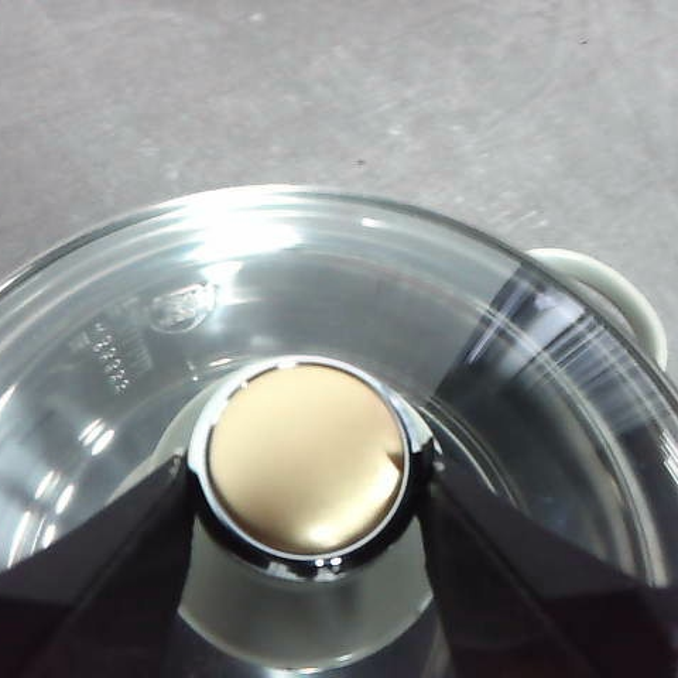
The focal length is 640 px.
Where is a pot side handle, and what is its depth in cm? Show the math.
Location: (592, 276)
Endpoints: (557, 248), (667, 345)
Size in the image = √((667 - 557)² + (345 - 248)²) = 147 px
True size ≈ 5.4 cm
Distance from the camera = focal length · true size / size in the image = 640 · 5.4 / 147 = 23.5 cm
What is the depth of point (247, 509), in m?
0.111
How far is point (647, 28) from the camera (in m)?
0.529
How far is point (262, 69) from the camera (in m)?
0.475
